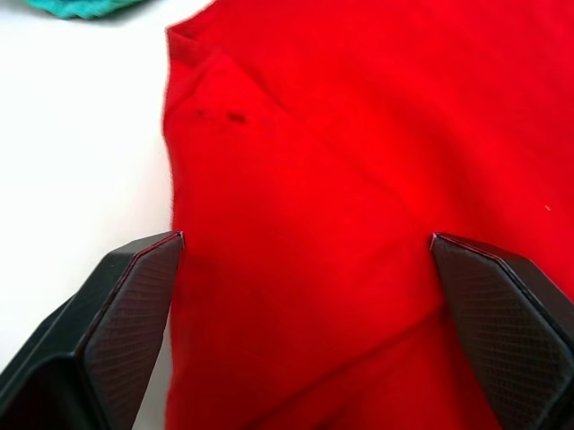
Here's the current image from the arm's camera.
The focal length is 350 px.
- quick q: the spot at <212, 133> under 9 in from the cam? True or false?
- true
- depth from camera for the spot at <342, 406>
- 3.1 in
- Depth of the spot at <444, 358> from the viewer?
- 3.3 in
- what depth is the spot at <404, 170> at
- 4.2 in
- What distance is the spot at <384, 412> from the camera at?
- 3.1 in
